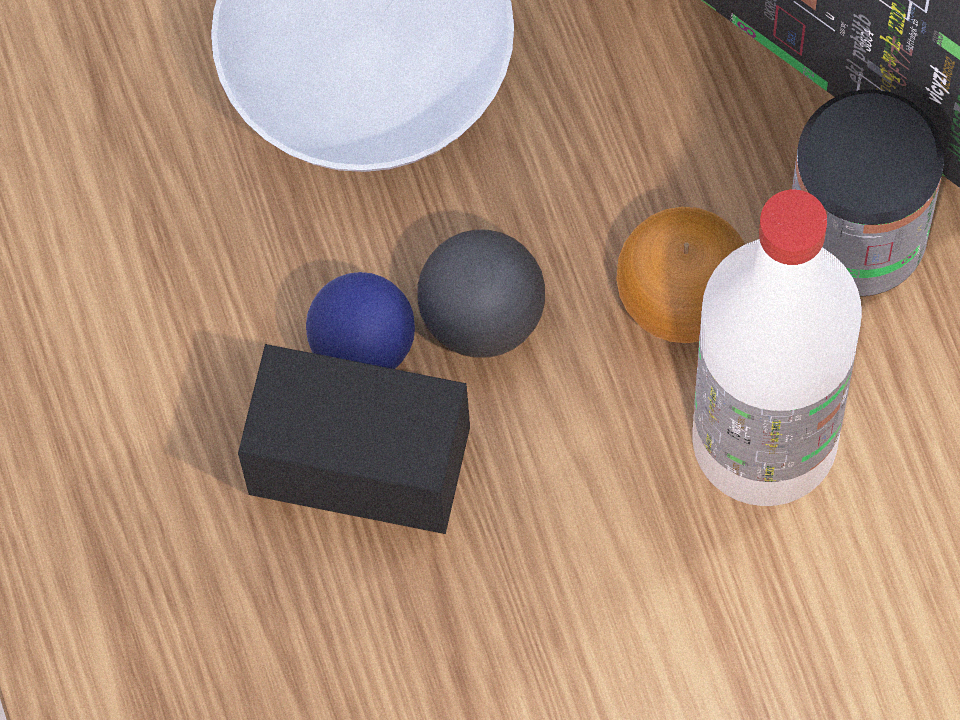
Relative to the camera, the ball @ (481, 293) sits at a depth of 202cm.
The camera is separated from the surface at (524, 261) by 203cm.
Looking through the camera, the surface at (22, 677) is about 202cm away.
